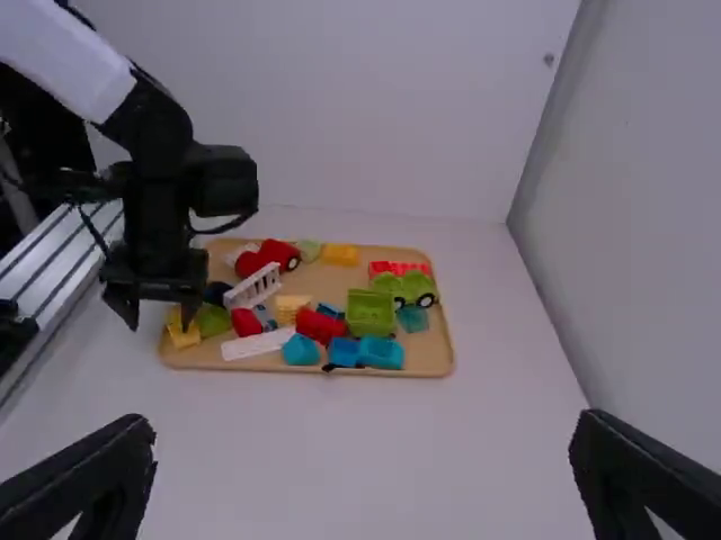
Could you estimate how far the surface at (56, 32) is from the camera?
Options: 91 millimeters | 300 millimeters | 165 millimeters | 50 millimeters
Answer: 300 millimeters
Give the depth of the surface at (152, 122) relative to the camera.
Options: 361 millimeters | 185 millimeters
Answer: 361 millimeters
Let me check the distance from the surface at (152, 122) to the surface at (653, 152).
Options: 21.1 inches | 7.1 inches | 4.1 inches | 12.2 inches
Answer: 21.1 inches
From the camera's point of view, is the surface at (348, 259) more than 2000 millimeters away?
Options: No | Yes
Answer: No
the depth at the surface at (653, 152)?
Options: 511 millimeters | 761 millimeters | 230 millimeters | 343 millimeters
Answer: 511 millimeters
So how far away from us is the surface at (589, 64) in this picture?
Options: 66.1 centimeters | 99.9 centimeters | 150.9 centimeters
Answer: 66.1 centimeters
